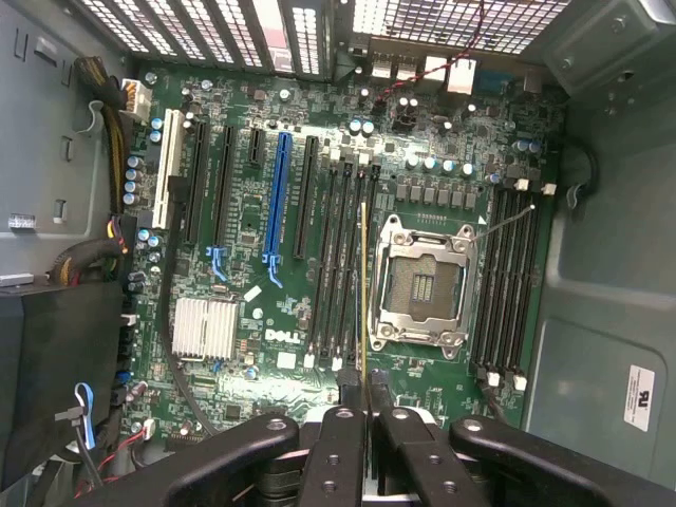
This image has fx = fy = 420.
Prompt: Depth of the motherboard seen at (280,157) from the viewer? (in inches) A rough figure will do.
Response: ~12 in

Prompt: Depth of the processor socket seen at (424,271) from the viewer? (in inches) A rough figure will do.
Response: ~12 in

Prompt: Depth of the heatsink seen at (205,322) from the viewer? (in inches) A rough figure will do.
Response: ~12 in

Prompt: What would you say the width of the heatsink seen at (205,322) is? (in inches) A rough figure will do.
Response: ~2 in

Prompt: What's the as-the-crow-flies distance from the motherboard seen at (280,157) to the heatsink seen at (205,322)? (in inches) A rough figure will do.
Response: ~5 in

